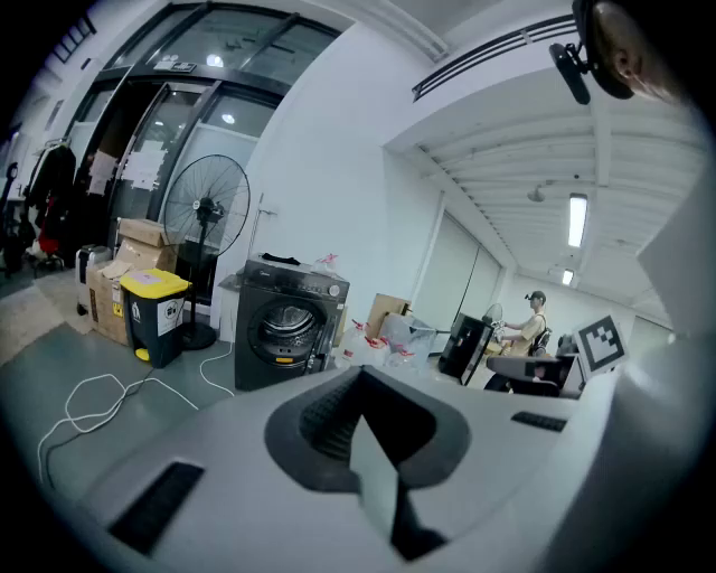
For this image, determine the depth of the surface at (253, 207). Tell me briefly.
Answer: 4.1 ft or so.
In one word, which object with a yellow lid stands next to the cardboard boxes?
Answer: Bin
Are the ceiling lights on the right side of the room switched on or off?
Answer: Switched on
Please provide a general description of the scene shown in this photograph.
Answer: The photograph shows a wide-angle view of an indoor space with white walls, a grey floor and a large glazed entrance. A dark front-loading washing machine, a pedestal fan, cardboard boxes and a bin with a yellow lid stand along the left and centre. A person wearing a cap is visible in the background on the right, and part of the pale device carrying the camera fills the foreground.
